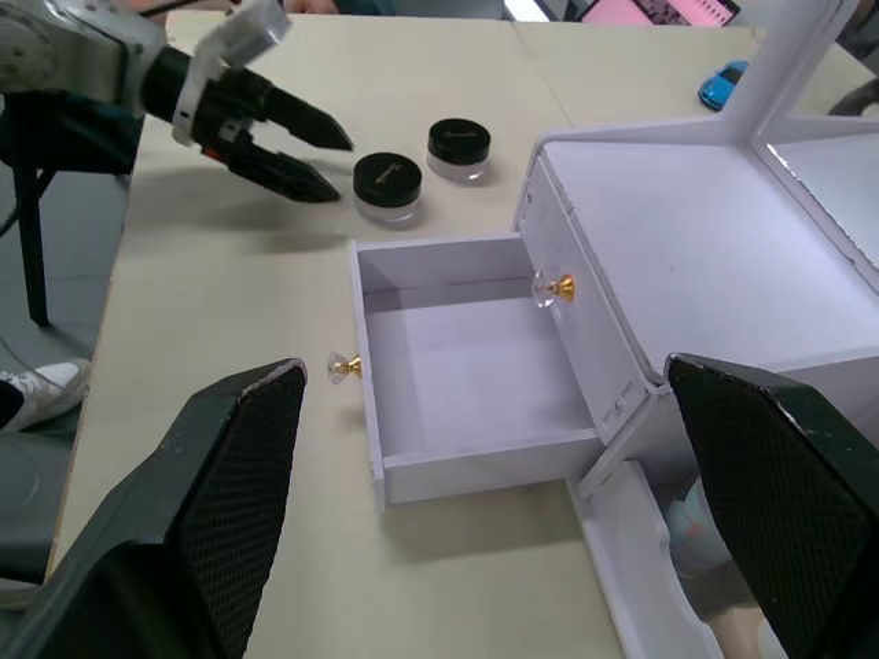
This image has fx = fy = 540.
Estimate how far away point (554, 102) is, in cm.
55.2
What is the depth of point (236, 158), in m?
0.360
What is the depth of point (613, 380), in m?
0.226
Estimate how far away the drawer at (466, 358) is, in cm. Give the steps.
Physical size ~ 14.3 cm
Edge pixels: (446, 241), (488, 487)
Apparent size = sqrt((488 - 446)**2 + (487 - 241)**2) = 250 px
Depth = focal length * physical size / apparent size = 540 * 14.3 / 250 = 30.9 cm
